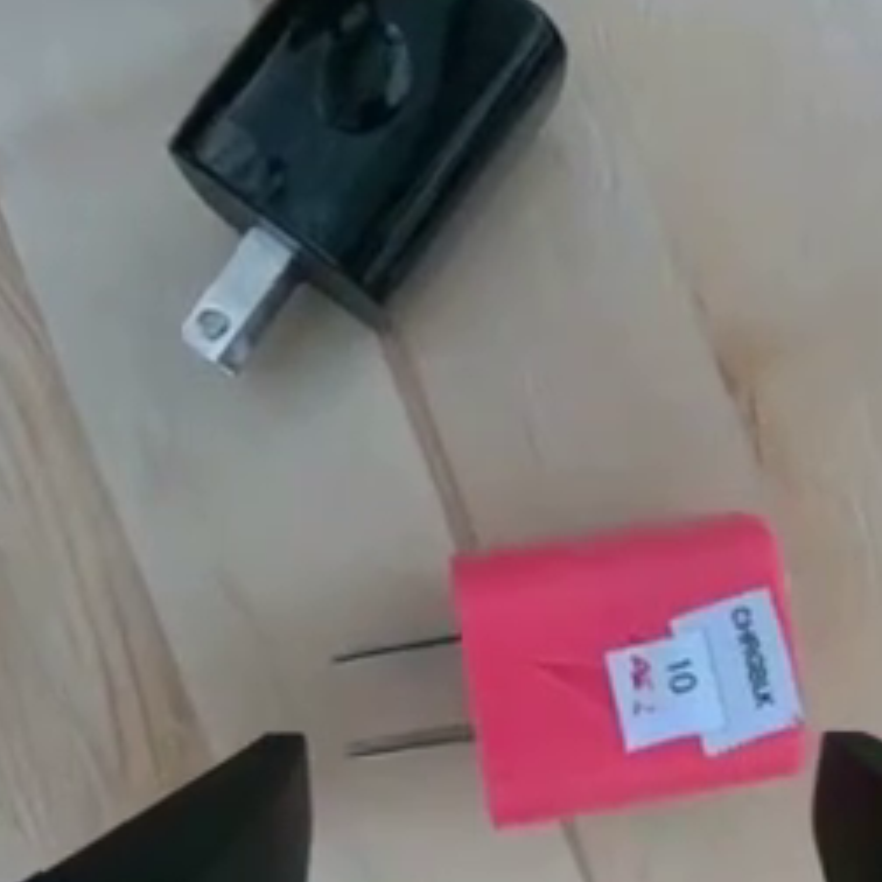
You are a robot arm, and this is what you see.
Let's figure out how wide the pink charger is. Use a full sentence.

Measured across, the pink charger comes to 3.7cm.

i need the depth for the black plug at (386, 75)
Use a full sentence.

The camera sees the black plug at (386, 75) at a depth of 12.8cm.

